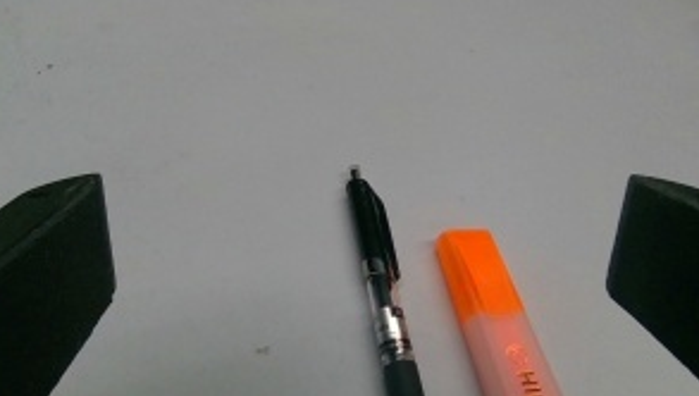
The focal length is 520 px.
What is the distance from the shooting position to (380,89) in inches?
11.72

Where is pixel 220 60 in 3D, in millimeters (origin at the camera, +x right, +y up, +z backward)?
(-73, 78, -290)

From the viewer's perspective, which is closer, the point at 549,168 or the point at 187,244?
the point at 187,244

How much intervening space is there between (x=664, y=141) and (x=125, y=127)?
301 millimetres

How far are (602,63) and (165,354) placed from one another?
1.104 ft

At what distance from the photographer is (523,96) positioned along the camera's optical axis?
317mm

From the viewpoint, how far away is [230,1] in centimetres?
33.5

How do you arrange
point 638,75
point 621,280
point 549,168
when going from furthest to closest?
1. point 638,75
2. point 549,168
3. point 621,280

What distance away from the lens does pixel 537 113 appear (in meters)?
0.308

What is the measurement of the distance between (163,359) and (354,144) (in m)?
0.138

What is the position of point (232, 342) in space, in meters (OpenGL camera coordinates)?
(-0.041, -0.051, -0.181)

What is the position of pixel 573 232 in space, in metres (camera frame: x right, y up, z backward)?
(0.105, -0.016, -0.248)

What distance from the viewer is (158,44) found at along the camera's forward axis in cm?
29.0

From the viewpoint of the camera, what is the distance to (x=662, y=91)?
0.350m

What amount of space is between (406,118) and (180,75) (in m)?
0.125

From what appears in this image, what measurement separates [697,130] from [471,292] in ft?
0.732

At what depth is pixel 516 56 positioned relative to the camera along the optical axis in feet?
1.147

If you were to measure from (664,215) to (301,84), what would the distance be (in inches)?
8.87

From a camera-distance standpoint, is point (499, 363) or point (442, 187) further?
point (442, 187)

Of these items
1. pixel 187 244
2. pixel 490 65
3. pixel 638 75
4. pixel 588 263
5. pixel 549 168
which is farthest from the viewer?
pixel 638 75

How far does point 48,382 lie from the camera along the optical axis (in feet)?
0.226

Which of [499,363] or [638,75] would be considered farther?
[638,75]

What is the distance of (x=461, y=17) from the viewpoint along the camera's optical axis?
1.225 ft
